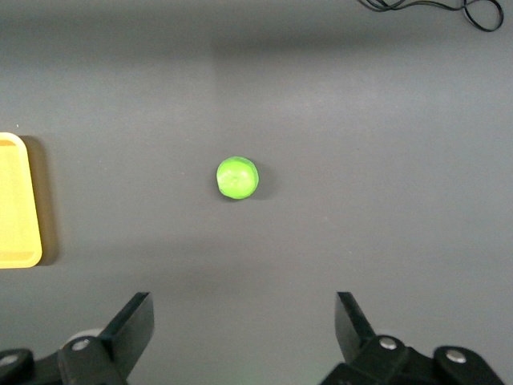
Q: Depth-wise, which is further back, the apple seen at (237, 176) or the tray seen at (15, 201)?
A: the tray
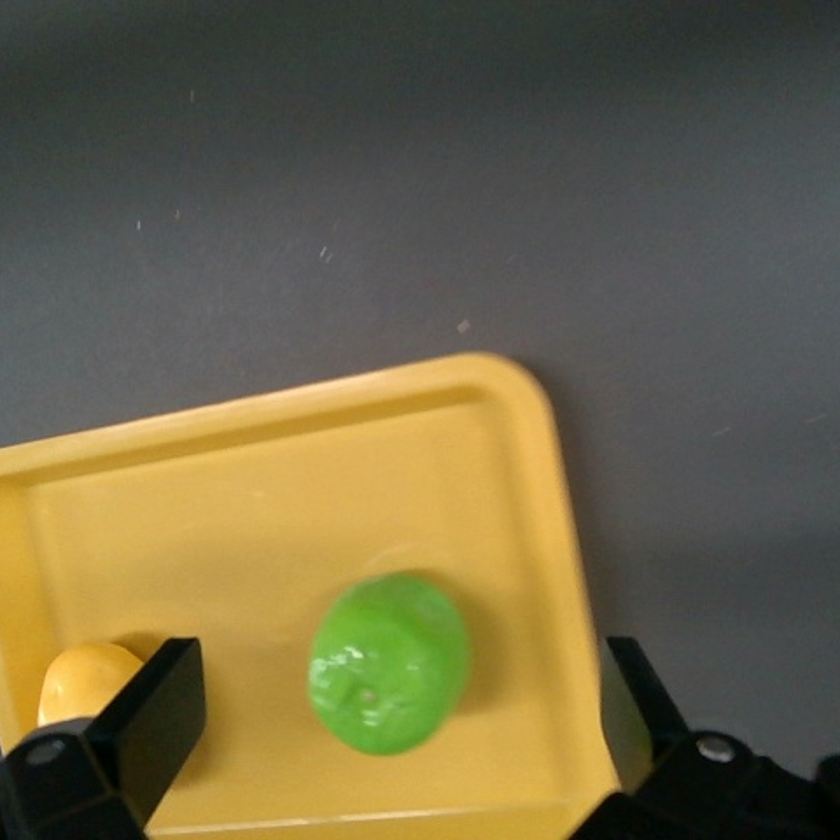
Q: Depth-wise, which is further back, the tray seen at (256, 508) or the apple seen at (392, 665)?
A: the tray
